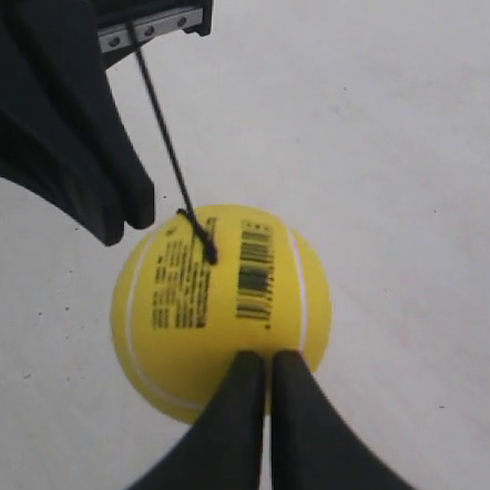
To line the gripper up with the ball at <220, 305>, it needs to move 11 millimeters left.
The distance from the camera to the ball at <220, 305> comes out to 117 millimeters.
